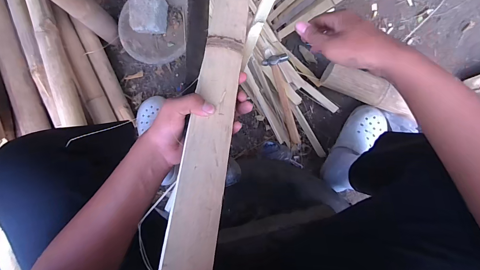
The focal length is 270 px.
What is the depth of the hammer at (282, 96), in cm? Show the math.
Edge pixels: (277, 55), (292, 150)
Real size across the line of sight ≈ 29.1 cm
Size in pixels = √((292 − 277)² + (150 − 55)²) = 96 px
Distance from the camera = focal length × real size ÷ size in pixels = 270 × 29.1 ÷ 96 = 81.8 cm
